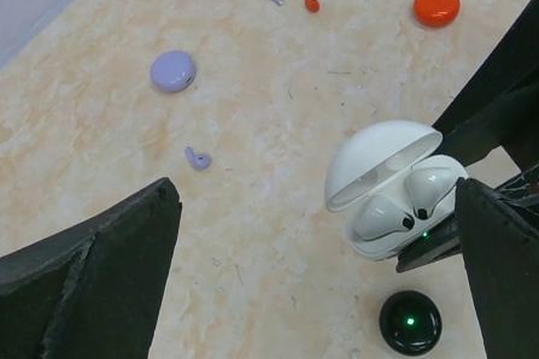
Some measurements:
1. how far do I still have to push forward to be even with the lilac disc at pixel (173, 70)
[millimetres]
300 millimetres ahead.
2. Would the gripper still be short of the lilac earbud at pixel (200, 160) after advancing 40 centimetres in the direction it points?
no
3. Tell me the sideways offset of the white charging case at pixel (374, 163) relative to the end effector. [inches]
Best guess: 0.7 inches right.
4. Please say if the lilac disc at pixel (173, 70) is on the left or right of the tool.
Left for the lilac disc at pixel (173, 70).
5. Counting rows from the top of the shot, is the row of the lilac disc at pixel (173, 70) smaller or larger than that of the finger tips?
The row number is smaller for the lilac disc at pixel (173, 70).
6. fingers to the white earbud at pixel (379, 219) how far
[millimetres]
That's about 25 millimetres.
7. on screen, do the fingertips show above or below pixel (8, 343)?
In the image, the fingertips are above pixel (8, 343).
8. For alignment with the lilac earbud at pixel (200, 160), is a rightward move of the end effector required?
no
